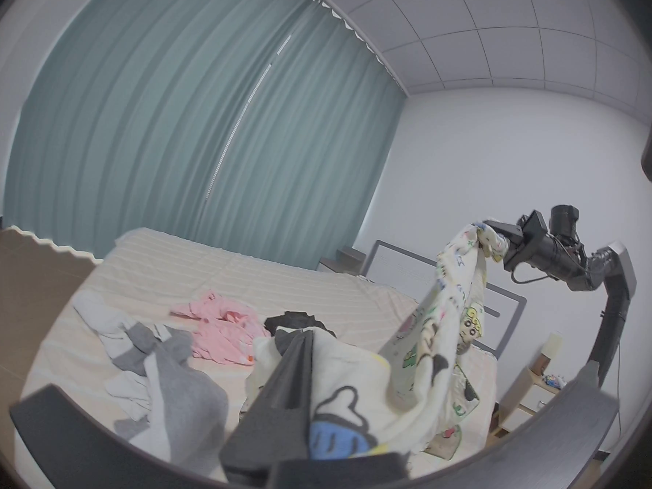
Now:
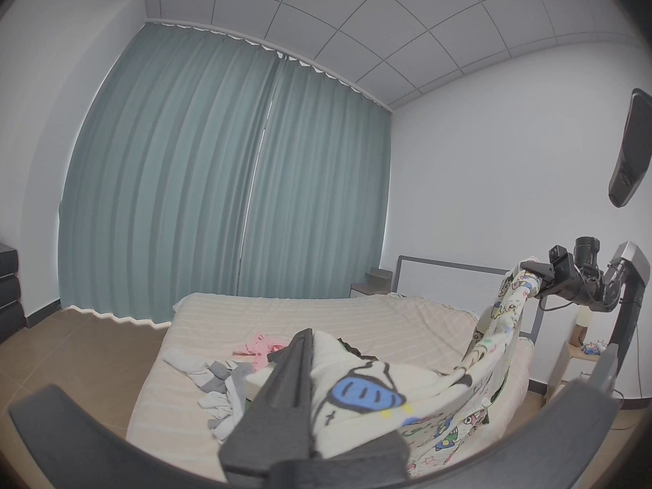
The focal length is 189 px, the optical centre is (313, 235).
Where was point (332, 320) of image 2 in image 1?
[299, 290]
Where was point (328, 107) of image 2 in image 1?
[346, 66]
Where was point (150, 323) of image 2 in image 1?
[90, 256]
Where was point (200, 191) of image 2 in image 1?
[179, 110]
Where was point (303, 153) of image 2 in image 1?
[307, 102]
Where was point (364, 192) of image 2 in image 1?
[358, 164]
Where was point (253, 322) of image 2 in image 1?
[205, 276]
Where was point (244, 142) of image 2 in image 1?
[245, 69]
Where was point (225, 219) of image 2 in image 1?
[199, 150]
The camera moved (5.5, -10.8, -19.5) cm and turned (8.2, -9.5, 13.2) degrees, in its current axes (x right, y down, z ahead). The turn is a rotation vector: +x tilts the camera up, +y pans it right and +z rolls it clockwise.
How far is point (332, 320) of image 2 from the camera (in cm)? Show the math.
In image 1: (299, 290)
Lens distortion: small
With the camera's turn undone = (299, 290) rotated by (-8.2, 9.5, -13.2) degrees = (347, 319)
Disparity in x = 347 - 332 = 15 px
Pixels from centre = 347 - 313 = 34 px
Depth = (focal length × move right - pixels from centre × move ahead) / disparity = (189 × 5.5 - 34 × (-19.5)) / 15 = (1039.5 - (-663)) / 15 = 1702.5 / 15 = 113.5 cm
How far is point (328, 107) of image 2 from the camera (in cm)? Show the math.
In image 1: (346, 66)
Lens distortion: too large to triangulate
Depth by eye ≈ 190.5 cm
